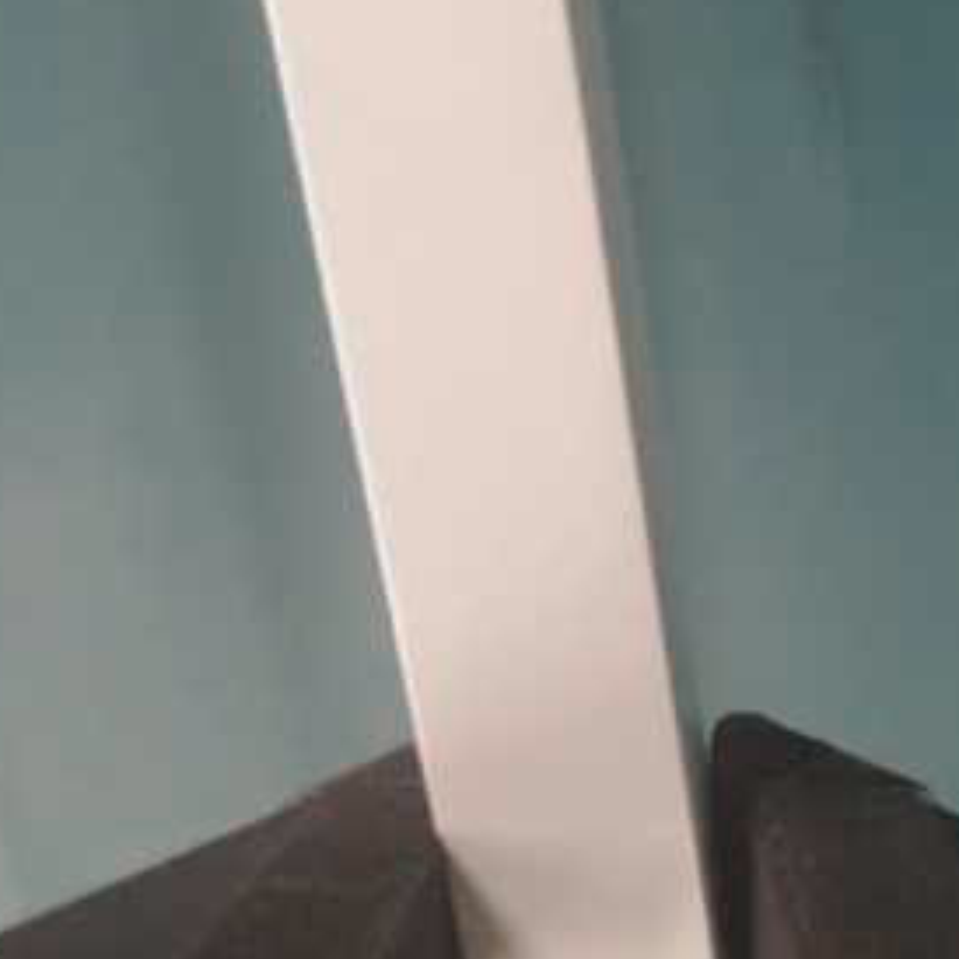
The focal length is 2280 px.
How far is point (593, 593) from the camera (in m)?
0.12
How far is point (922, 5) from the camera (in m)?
0.45
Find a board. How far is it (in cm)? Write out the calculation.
Pixel: (446, 285)
Opposite edges: (387, 595), (648, 543)
Apparent size = sqrt((648 - 387)^2 + (595 - 543)^2) = 266 px
True size: about 1.4 cm
Distance from the camera = focal length * true size / apparent size = 2280 * 1.4 / 266 = 12.0 cm
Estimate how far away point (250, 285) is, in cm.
47.8
